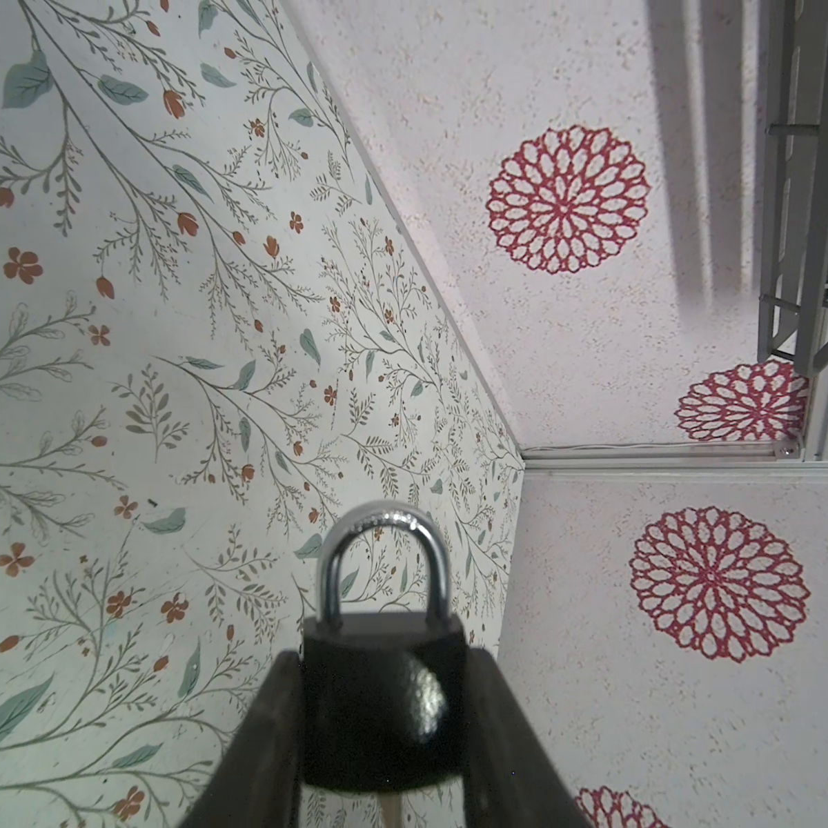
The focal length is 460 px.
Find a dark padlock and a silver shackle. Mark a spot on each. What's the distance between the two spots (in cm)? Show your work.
Dark padlock: pixel (381, 662), depth ≈ 8.3 cm
Silver shackle: pixel (381, 513), depth ≈ 9.2 cm
Gap in the image plane ≈ 2.3 cm
Depth gap = 9.2 − 8.3 = 0.9 cm
Distance = √(gap in the image plane² + depth gap²) = √(2.3² + 0.9²) = 2.5 cm
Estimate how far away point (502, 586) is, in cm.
72.0
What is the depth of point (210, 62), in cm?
33.8
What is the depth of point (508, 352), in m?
0.719
